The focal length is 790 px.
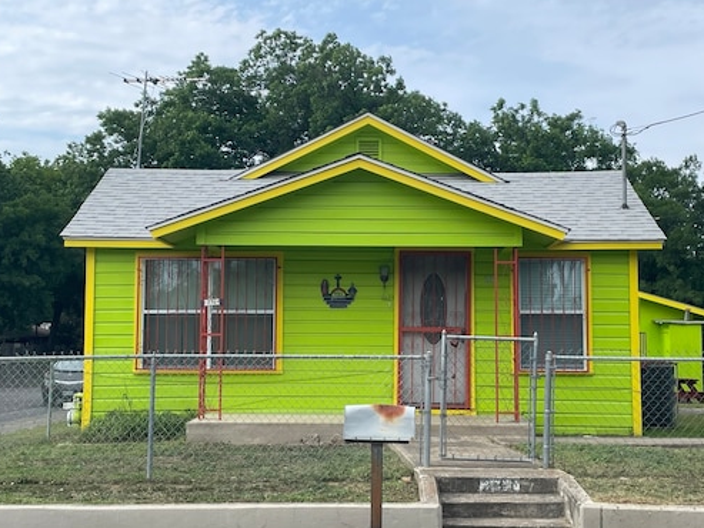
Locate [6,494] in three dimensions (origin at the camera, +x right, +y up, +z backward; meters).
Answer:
(-2.95, -1.97, -6.77)

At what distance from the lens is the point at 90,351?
36.1ft

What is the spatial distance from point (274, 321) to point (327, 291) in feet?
2.76

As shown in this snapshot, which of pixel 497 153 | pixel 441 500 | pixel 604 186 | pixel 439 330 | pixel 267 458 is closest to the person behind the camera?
pixel 441 500

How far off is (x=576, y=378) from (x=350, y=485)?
5.03 metres

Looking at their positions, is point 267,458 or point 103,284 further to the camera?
point 103,284

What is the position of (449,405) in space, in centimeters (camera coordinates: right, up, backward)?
(134, -196, -1083)

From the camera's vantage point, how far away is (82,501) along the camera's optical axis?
256 inches

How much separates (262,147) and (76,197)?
9586 millimetres

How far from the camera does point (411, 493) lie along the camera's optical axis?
661cm

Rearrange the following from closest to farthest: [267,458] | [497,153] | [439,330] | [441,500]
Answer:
[441,500]
[267,458]
[439,330]
[497,153]

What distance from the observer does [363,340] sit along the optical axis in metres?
11.0

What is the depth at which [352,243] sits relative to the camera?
10146mm

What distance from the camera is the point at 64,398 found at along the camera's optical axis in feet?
58.4

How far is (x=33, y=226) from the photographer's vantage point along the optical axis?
115 feet

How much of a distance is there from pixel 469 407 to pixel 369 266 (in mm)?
2392

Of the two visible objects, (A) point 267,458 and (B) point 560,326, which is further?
(B) point 560,326

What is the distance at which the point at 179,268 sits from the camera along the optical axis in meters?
11.3

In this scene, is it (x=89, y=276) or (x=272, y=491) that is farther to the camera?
(x=89, y=276)

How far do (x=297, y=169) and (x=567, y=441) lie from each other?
19.3ft

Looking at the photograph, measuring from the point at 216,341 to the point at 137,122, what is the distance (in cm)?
3238

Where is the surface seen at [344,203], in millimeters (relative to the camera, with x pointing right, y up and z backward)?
(-90, 781, -10278)

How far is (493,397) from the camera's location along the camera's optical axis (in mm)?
10809
